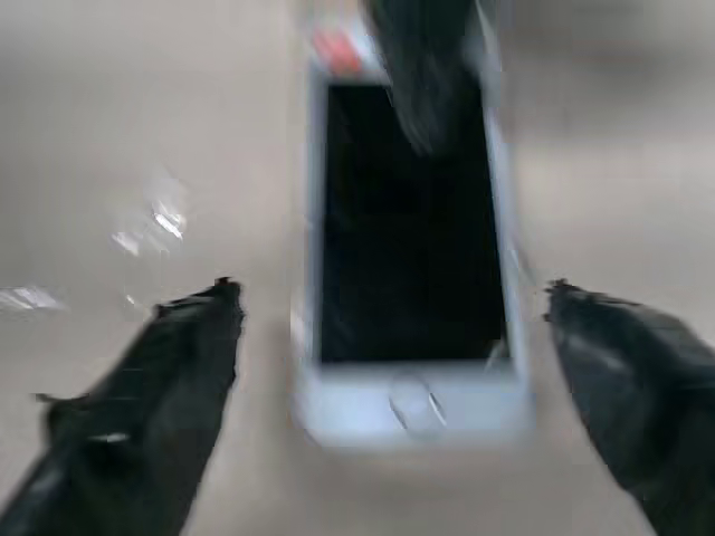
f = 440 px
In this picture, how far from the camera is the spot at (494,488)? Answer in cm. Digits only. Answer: 10.9
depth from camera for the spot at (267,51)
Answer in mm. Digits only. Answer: 134
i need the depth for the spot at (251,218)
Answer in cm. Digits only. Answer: 12.6
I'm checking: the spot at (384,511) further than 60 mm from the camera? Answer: Yes.
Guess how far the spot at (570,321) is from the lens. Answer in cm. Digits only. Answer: 8.6
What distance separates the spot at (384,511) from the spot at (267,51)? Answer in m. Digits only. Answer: 0.134
